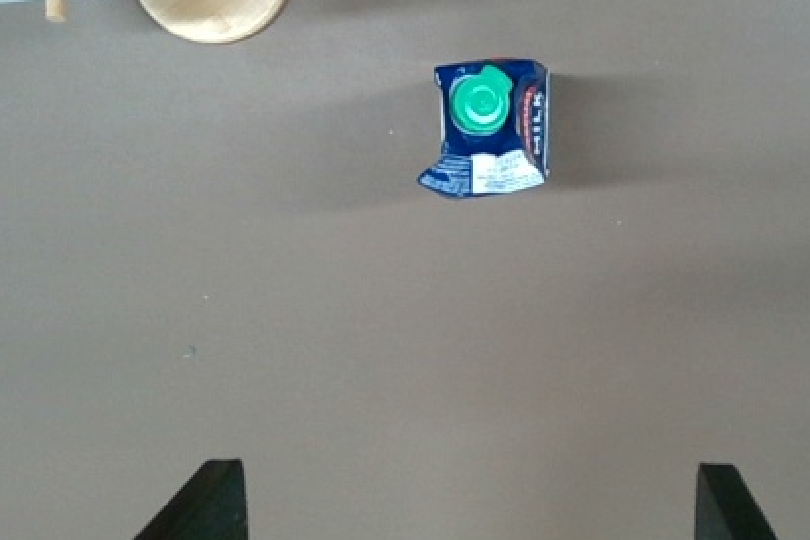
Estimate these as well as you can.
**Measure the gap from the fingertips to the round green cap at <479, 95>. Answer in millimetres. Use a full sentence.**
The Euclidean distance from the gripper fingertips to the round green cap at <479, 95> is 273 mm.

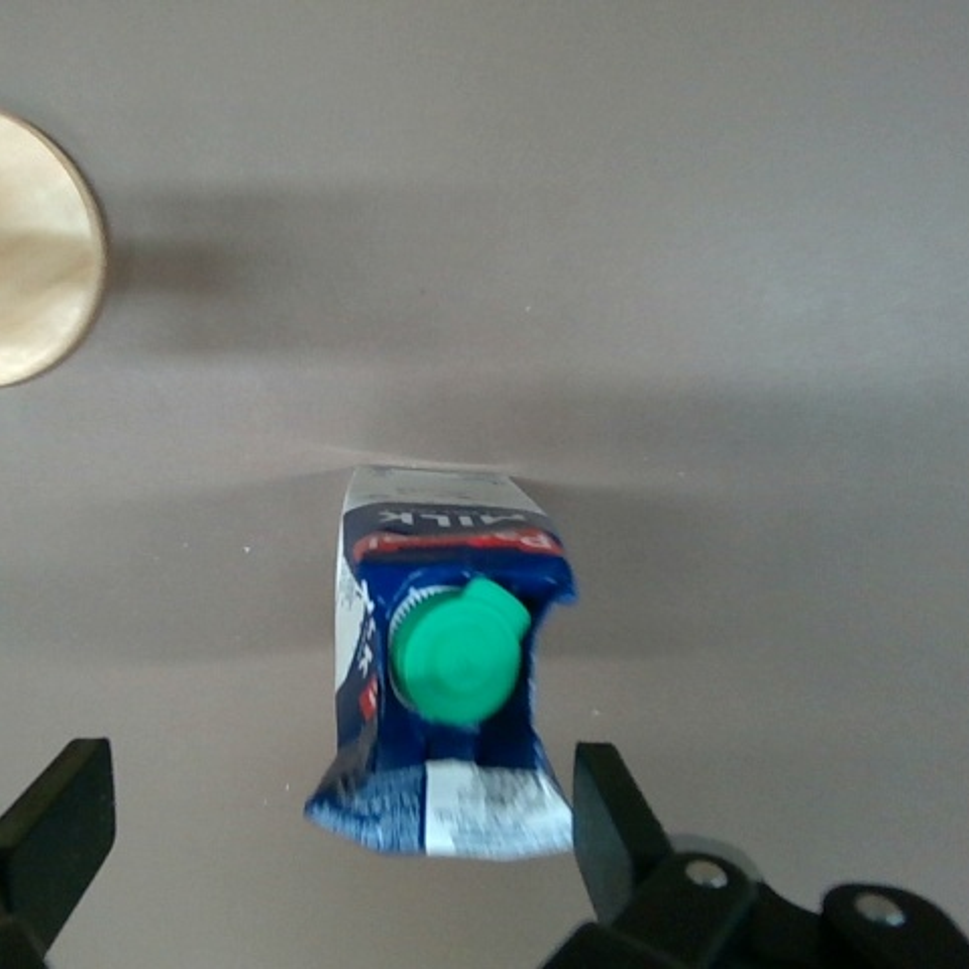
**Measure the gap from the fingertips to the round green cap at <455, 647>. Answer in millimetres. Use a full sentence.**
The Euclidean distance from the gripper fingertips to the round green cap at <455, 647> is 41 mm.

